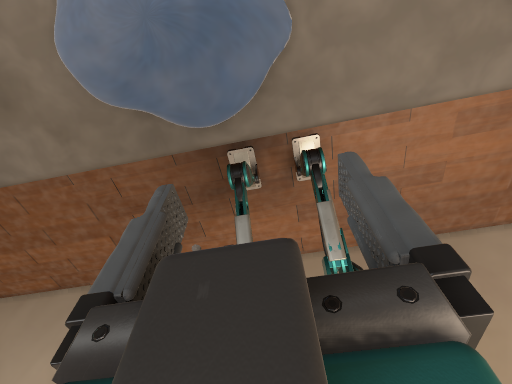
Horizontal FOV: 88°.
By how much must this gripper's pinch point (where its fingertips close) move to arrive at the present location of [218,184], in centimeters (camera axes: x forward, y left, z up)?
(107.4, 17.6, 3.3)

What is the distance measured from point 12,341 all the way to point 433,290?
6.680 feet

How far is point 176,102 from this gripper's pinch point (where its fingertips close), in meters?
0.20

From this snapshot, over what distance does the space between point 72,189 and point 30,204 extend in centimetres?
25.0

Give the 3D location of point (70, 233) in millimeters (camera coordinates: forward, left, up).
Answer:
(1390, 975, -218)

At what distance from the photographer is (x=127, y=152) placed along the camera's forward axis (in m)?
0.35

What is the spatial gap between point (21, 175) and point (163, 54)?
28.0cm

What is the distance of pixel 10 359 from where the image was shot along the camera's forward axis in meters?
1.31

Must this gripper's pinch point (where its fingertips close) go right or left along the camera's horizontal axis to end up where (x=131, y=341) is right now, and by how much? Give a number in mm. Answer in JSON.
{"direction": "left", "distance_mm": 21}

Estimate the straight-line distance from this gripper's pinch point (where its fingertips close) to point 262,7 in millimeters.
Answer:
207

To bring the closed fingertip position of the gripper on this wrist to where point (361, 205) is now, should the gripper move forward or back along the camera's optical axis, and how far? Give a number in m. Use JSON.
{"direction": "back", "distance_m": 0.049}

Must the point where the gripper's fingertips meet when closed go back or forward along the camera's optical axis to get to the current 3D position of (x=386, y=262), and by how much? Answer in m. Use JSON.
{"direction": "back", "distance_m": 0.063}

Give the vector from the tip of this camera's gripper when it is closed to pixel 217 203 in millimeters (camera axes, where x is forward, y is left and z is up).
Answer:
(1135, 189, -58)

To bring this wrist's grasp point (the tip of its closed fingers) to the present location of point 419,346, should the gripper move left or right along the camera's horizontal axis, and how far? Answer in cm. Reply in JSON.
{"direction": "right", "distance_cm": 3.2}

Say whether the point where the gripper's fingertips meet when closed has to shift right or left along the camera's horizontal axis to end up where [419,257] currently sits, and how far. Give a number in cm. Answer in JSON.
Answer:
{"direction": "right", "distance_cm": 4.9}

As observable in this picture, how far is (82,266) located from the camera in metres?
1.53

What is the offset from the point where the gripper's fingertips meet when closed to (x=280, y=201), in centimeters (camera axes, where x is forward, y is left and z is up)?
(113.3, -11.9, -4.8)

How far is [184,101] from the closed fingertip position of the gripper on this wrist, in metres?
0.20

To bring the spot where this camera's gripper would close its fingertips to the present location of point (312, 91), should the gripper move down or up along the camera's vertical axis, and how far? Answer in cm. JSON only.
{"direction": "up", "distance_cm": 11.7}

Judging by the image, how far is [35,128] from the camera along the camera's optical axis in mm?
334
